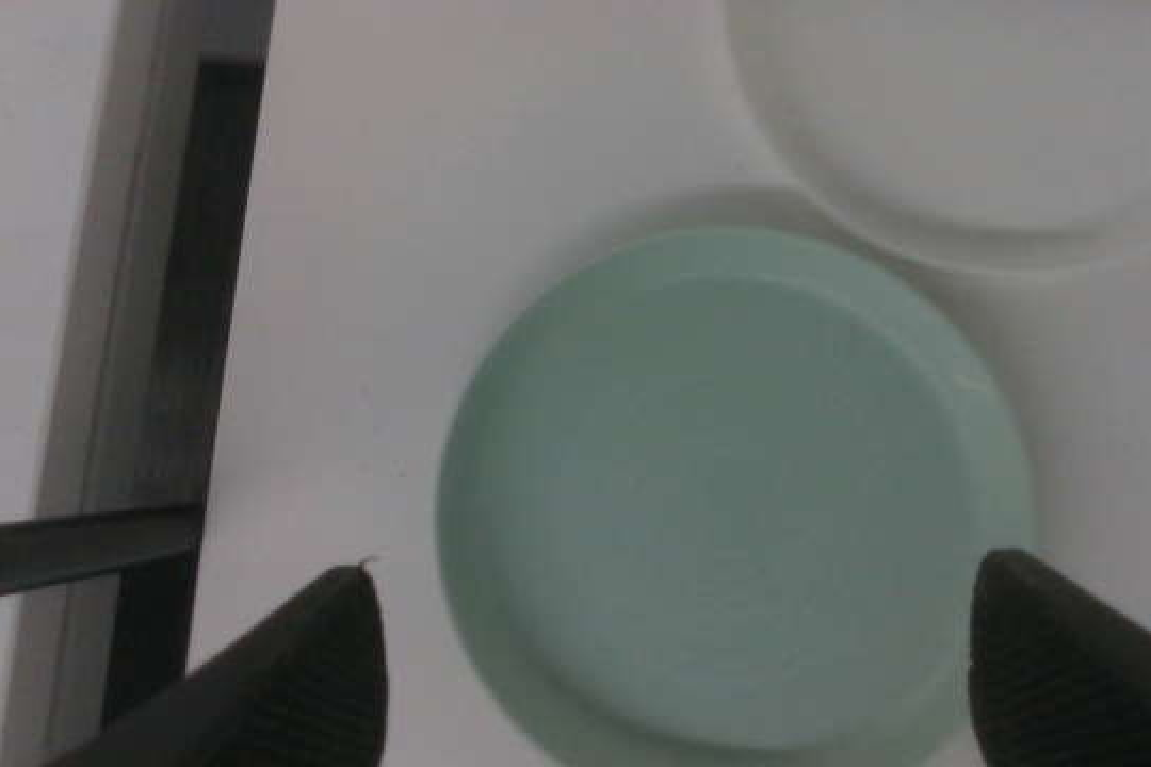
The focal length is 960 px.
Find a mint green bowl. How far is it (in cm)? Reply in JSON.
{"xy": [736, 497], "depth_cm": 31.3}
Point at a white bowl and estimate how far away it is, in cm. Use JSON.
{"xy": [1022, 118], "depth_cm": 32.6}
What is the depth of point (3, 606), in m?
0.313
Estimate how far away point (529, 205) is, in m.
0.330
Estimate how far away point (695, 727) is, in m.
0.305
